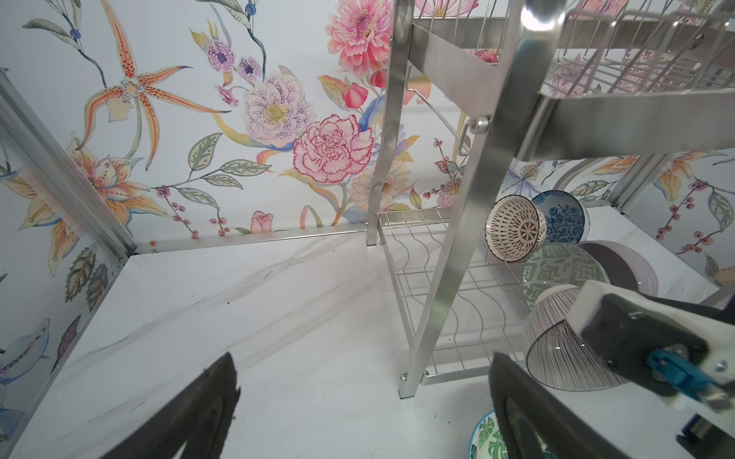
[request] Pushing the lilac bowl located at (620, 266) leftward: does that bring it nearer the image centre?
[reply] Yes
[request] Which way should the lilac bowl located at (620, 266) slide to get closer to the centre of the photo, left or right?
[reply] Left
